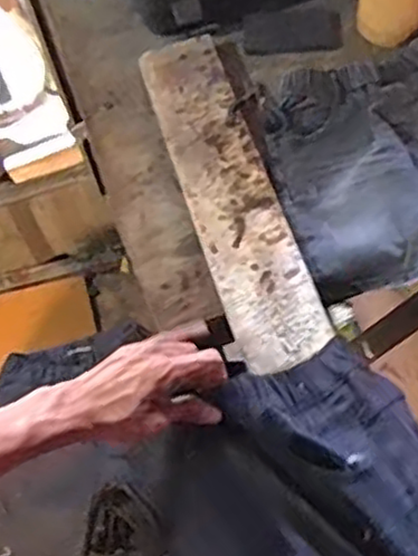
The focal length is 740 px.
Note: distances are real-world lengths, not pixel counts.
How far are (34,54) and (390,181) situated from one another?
0.80 m

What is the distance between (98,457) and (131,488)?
8.5 centimetres

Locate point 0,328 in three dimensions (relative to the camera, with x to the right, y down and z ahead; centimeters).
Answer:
(-49.2, 12.6, 184.5)

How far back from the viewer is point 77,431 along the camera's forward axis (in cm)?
62.3

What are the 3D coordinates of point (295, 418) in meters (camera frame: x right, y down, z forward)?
(0.079, 0.128, 0.657)

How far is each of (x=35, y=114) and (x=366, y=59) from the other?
806 millimetres

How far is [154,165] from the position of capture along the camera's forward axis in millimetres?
920

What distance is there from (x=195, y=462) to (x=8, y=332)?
0.69 m

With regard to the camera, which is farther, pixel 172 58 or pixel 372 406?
pixel 172 58

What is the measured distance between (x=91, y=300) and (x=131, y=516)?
2.228 feet

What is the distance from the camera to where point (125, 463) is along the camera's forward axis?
4.386ft

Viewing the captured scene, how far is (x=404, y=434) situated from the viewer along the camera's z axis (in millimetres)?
661

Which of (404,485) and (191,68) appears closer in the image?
(404,485)

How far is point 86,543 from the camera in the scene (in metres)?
1.33

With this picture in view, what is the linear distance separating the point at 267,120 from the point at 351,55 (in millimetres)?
157

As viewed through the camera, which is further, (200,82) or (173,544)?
(173,544)

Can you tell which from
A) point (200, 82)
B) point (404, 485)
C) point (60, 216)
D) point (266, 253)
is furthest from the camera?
point (60, 216)

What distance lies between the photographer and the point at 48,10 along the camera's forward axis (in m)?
1.20

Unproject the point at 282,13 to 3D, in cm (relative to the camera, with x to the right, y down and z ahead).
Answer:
(10.2, -35.7, 102.1)

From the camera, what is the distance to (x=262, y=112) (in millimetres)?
935

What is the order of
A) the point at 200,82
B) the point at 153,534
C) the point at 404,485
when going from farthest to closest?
the point at 153,534
the point at 200,82
the point at 404,485

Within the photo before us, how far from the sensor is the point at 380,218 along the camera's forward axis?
820 mm

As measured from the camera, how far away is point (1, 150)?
1564 millimetres
